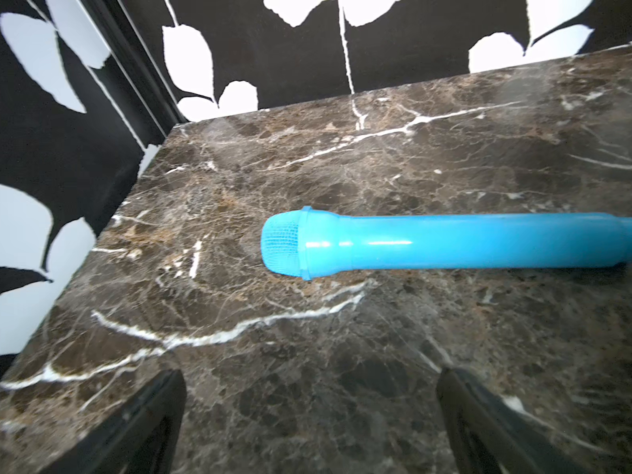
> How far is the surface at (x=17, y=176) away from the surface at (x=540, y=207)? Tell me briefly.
Close to 46.8 cm.
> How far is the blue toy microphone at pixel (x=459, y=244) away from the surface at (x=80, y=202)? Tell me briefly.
Close to 40.1 cm.
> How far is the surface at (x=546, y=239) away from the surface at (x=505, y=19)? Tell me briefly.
Close to 32.5 cm.
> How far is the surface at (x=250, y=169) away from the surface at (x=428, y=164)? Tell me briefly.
Close to 19.0 cm.
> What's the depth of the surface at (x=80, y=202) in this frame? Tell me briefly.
Roughly 31.1 cm from the viewpoint.
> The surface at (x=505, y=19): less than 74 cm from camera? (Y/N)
Y
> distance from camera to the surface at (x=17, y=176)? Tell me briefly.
I'd say 25.4 cm.
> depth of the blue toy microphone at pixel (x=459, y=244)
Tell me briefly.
Roughly 16.7 cm from the viewpoint.
